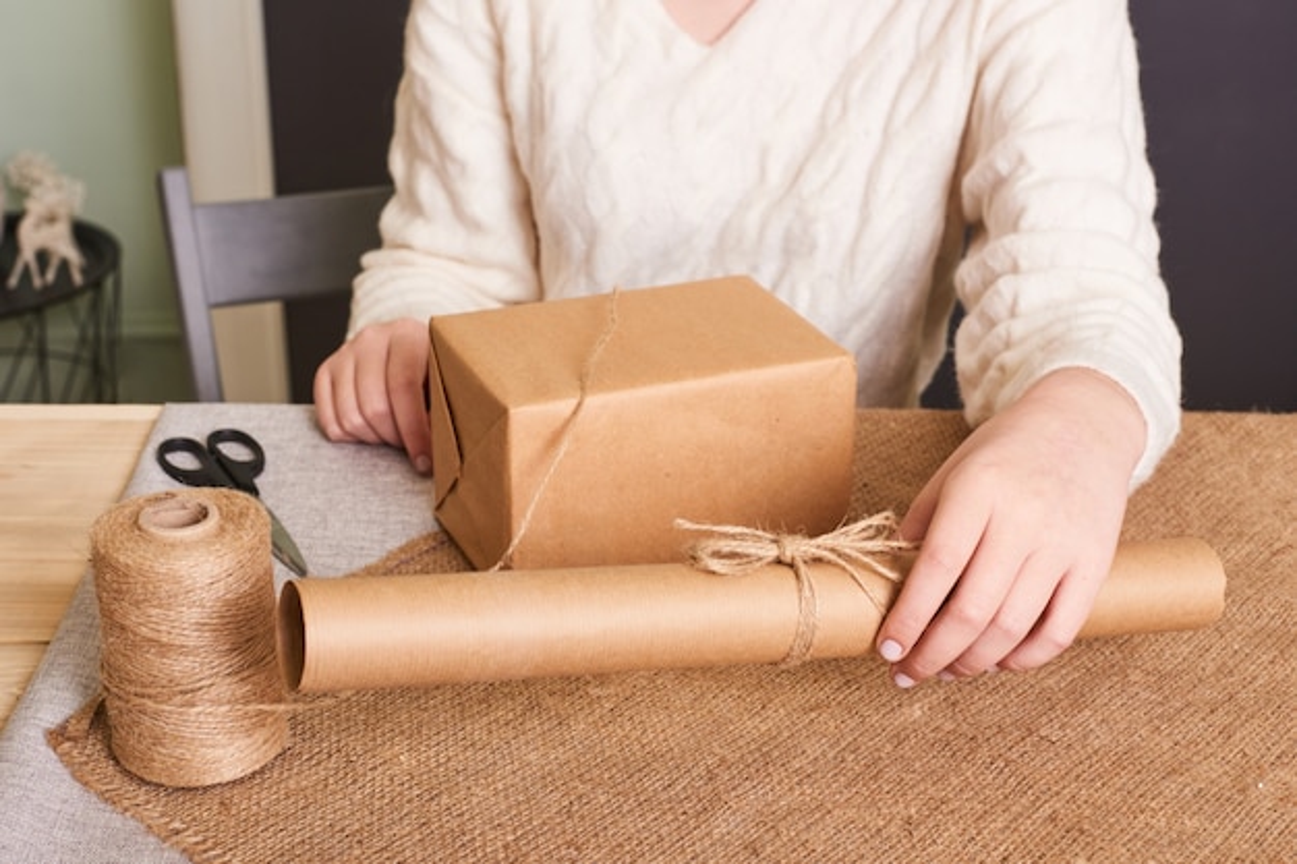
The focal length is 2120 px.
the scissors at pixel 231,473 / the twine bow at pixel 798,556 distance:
313 millimeters
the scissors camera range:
1041 millimeters
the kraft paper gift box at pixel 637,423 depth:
914 millimeters
